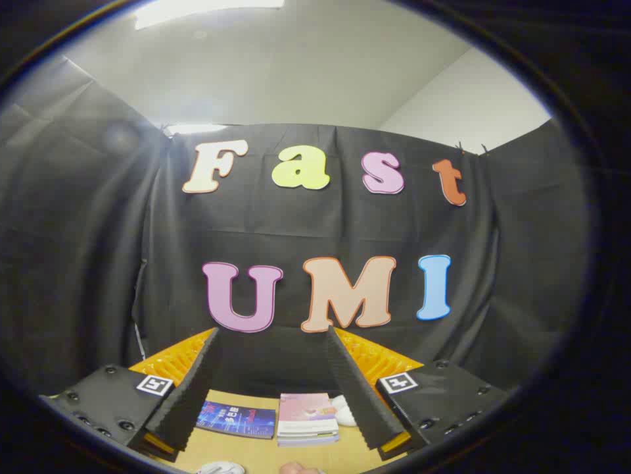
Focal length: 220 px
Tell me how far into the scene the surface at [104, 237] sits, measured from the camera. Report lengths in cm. It's about 55.4 centimeters away.
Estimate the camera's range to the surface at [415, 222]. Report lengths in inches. The camera is 35.0 inches from the surface at [415, 222].
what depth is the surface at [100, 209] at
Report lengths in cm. About 53.1 centimeters.
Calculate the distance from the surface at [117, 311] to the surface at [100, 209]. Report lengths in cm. About 49.9 centimeters.
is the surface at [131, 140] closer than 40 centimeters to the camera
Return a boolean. false
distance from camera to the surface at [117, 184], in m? Its depth is about 0.624 meters.
